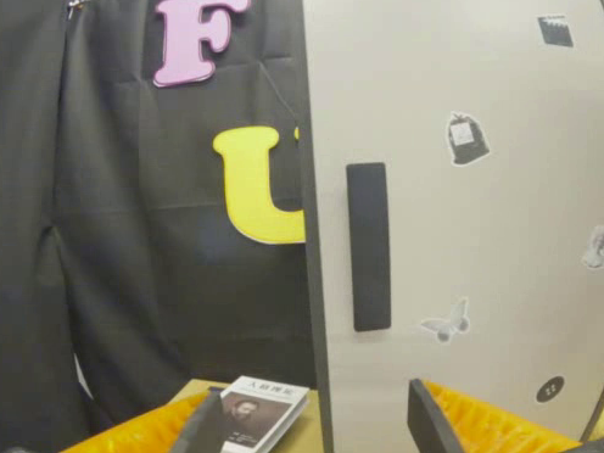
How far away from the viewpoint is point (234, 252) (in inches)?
38.02

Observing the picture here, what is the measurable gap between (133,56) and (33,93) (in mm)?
338

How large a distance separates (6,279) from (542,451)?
1.100m

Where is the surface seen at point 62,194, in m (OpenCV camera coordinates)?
(-0.698, -0.093, 0.979)

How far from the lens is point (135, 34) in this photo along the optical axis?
985 mm

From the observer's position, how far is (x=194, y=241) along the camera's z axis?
3.194 feet

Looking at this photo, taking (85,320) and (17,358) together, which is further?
(85,320)

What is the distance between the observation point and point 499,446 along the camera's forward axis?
0.108 metres

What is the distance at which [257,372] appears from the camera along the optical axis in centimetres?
99.0

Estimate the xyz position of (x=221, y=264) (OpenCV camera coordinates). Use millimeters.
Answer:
(-206, 112, 971)

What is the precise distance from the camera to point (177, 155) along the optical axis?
0.977 meters

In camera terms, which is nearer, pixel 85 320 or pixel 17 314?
pixel 17 314

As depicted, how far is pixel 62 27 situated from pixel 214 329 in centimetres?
121.8

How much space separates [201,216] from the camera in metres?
0.970

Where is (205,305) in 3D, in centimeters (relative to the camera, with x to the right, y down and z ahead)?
(-25.3, 23.6, 98.2)

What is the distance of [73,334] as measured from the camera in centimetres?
98.8

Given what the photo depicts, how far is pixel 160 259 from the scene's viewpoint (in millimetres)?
987

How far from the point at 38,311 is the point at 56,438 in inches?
17.54

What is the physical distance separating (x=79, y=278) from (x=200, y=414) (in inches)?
41.11

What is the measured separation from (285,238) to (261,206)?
0.350 feet
